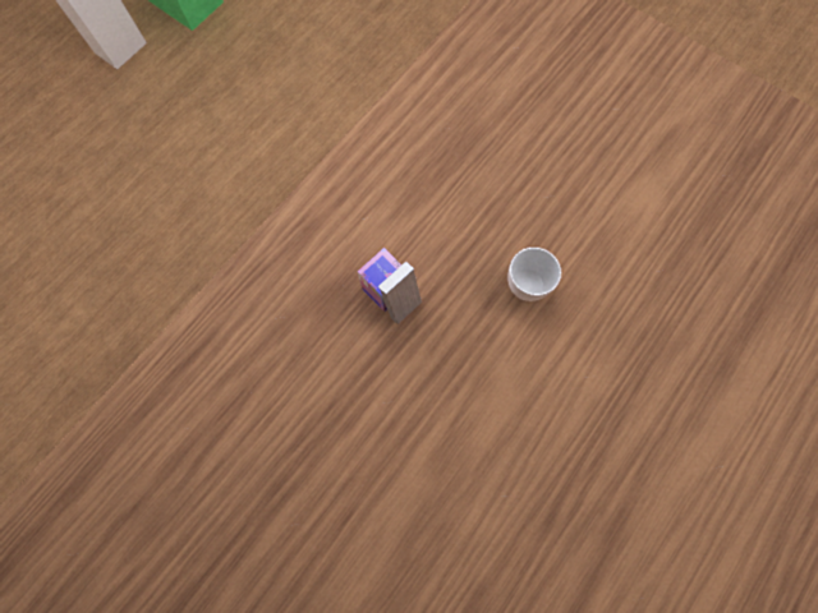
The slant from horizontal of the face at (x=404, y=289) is 80 degrees.
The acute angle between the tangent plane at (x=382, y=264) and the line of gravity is 90 degrees.
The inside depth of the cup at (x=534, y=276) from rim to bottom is 4.9 cm.
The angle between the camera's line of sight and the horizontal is 73 degrees.
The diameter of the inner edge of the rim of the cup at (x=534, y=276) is 5.8 cm.
